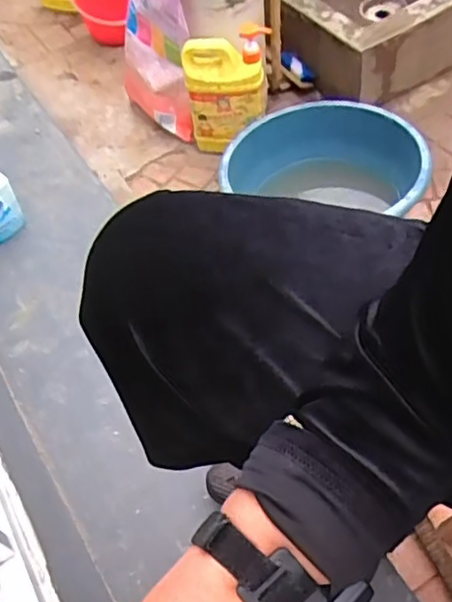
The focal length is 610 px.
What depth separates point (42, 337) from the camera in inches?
35.06

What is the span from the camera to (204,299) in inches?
13.83

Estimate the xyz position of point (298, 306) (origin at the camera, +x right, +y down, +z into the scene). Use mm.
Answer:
(42, 4, 356)

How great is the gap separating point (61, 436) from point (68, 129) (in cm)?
88.7

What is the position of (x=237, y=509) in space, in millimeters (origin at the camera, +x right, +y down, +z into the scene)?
(6, 112, 319)

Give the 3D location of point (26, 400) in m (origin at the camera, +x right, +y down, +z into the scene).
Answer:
(-0.268, 0.134, 0.815)

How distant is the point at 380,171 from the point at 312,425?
965 millimetres

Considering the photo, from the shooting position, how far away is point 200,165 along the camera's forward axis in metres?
1.301

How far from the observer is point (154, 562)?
66.0cm

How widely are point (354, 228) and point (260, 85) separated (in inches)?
35.30

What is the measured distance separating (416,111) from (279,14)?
34.8 centimetres

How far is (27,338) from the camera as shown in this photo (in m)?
0.892

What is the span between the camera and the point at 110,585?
25.04 inches

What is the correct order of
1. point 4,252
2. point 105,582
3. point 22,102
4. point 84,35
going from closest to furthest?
point 105,582 → point 4,252 → point 22,102 → point 84,35

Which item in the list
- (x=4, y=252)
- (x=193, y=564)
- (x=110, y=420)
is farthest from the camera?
(x=4, y=252)

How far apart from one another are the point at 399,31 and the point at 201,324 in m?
1.137

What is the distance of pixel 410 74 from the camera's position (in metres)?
1.336

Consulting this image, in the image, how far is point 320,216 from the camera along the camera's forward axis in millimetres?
395

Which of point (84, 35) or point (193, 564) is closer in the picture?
point (193, 564)

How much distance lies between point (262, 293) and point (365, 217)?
10.5cm

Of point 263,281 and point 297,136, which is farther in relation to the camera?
point 297,136

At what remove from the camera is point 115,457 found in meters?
0.754

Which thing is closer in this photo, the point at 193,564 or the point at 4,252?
the point at 193,564
